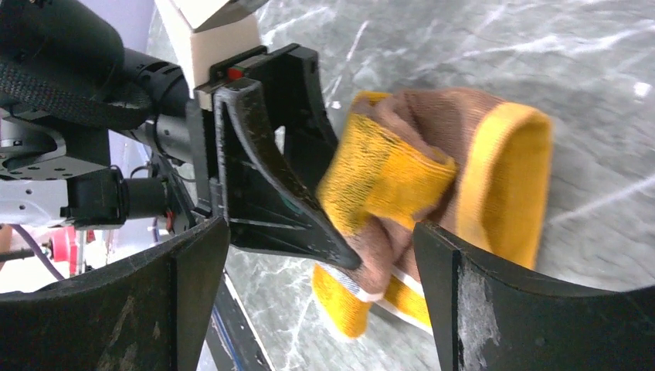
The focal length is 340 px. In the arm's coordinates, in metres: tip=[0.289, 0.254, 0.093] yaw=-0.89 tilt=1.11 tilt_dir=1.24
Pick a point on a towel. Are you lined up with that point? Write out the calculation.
Towel: at (442, 158)
Spot straight below the gripper: (424, 213)
Offset right in the image ≈ 0.033 m
Offset up in the image ≈ 0.030 m
Image right, in the arm's axes = (cos(yaw), sin(yaw)) = (cos(-0.89), sin(-0.89)) = (0.629, -0.777)
Image up, in the arm's axes = (-sin(yaw), cos(yaw)) = (0.777, 0.629)
Move = offset right × image right + offset up × image up = 0.033 × (0.629, -0.777) + 0.030 × (0.777, 0.629) = (0.044, -0.007) m
Target = tip + move = (0.289, 0.254) + (0.044, -0.007) = (0.333, 0.247) m
Length of the move = √(0.044² + (-0.007)²) = 0.045 m
Lined up (within 0.02 m)? 0.045 ≥ 0.02, so no
